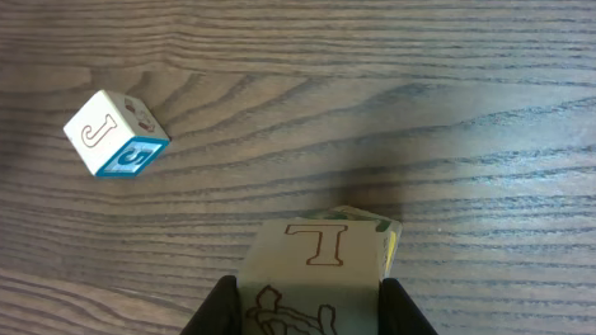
Q1. Distance, the spot at 71,300 to the J-marked cube at pixel 116,133?
(A) 11 cm
(B) 23 cm
A1. A

Q2. So how far away from us is the pale cube at pixel 313,265 in this picture?
(A) 9 cm
(B) 4 cm
(C) 6 cm
(D) 2 cm
A2. A

Q3. If you measured straight from the spot at 131,298 to the pale cube at pixel 313,265 with a ruler, what would you get?
(A) 35 cm
(B) 17 cm
A3. B

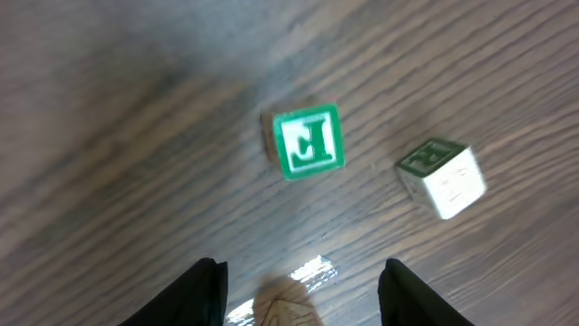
Q4. Distance, the blurred pale cube at pixel 287,314 to the white-sided cube at pixel 441,175?
(A) 12 cm
(B) 106 cm
(C) 50 cm
(D) 24 cm
A4. A

Q5. So how far away from us is the blurred pale cube at pixel 287,314 in this picture?
(A) 18 cm
(B) 10 cm
A5. A

Q6. If you measured straight from the spot at 253,130 to the spot at 62,274 with a ruler, what would you get?
(A) 12 cm
(B) 18 cm
A6. A

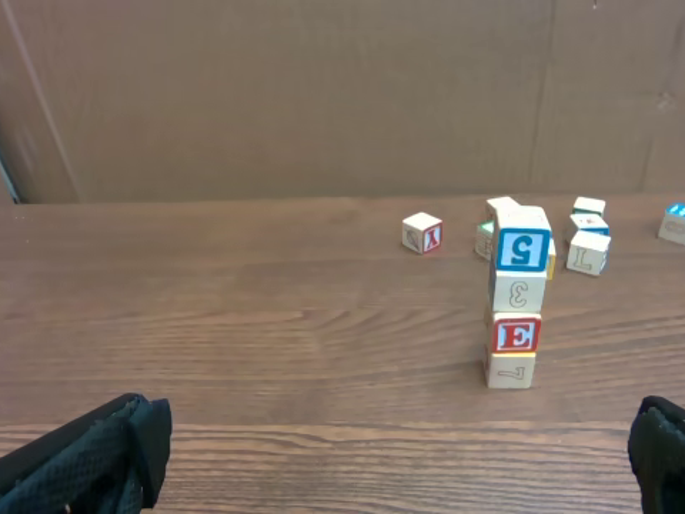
Q7. Distance, the brown cardboard wall at pixel 353,100 to the spot at 89,359?
(A) 56 cm
(B) 40 cm
(C) 28 cm
(D) 79 cm
A7. B

Q8. So how far away from us is the tower at pixel 518,303 in this picture?
(A) 28 cm
(B) 55 cm
A8. A

Q9. If you measured straight from the tower at pixel 518,303 to the spot at 651,90 with a ruler, what would you get?
(A) 41 cm
(B) 28 cm
A9. A

